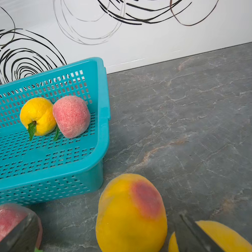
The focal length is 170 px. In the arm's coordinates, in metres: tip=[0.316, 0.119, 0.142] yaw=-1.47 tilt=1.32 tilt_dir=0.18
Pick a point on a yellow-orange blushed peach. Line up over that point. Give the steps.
Yellow-orange blushed peach: at (132, 215)
Spot straight below the gripper: (137, 241)
Gap right in the image: about -0.001 m
Gap up in the image: about 0.016 m
Image right, in the arm's axes = (cos(yaw), sin(yaw)) = (cos(-1.47), sin(-1.47)) = (0.101, -0.995)
Image up, in the arm's axes = (-sin(yaw), cos(yaw)) = (0.995, 0.101)
Move = gap right * image right + gap up * image up = -0.001 * (0.101, -0.995) + 0.016 * (0.995, 0.101) = (0.016, 0.003) m
Goal = tip + move = (0.316, 0.119) + (0.016, 0.003) = (0.332, 0.122) m
Length of the move = sqrt(0.016^2 + 0.003^2) = 0.016 m
Lined up already (within 0.02 m)? 0.016 < 0.02, so yes
